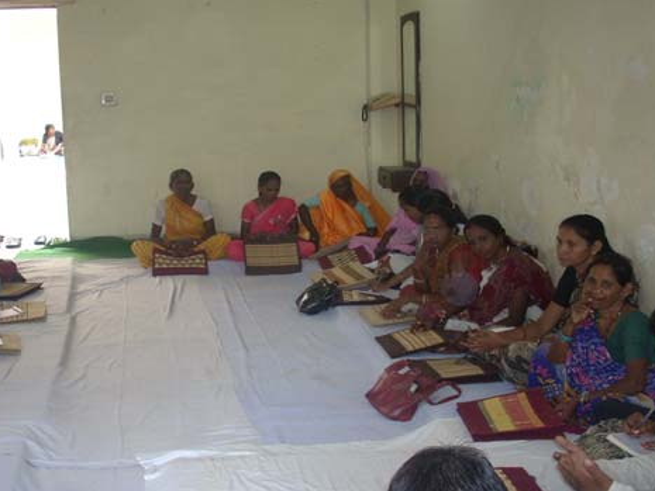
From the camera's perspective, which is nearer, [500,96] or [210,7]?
[500,96]

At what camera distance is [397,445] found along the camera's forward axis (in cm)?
386

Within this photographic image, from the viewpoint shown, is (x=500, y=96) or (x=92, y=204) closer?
(x=500, y=96)

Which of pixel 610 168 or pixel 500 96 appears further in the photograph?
pixel 500 96

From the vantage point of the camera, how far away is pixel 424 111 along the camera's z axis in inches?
326

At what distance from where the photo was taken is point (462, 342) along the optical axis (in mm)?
4900

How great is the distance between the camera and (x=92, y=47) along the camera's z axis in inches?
355

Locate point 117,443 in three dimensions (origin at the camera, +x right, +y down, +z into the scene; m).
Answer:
(-0.91, 0.86, 3.96)

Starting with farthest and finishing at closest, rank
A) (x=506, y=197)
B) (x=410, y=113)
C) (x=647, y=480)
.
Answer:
(x=410, y=113)
(x=506, y=197)
(x=647, y=480)

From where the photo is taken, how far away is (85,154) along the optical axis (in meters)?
9.16

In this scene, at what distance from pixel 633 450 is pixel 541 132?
2.71 m

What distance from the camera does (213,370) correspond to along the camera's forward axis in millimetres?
4990

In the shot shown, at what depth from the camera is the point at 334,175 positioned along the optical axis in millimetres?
8463

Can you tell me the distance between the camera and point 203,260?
756 cm

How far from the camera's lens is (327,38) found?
925cm

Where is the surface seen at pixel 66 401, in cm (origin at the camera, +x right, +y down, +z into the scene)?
(-129, 77, 452)

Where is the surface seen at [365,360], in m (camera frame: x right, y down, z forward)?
(0.21, 0.64, 5.13)

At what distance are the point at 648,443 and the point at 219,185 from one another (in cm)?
632

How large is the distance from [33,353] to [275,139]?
4614mm

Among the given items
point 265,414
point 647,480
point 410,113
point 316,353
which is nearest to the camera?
point 647,480

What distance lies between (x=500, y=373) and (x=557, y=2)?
2216 millimetres

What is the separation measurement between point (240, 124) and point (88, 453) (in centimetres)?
582

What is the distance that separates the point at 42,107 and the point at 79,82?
27.3 ft
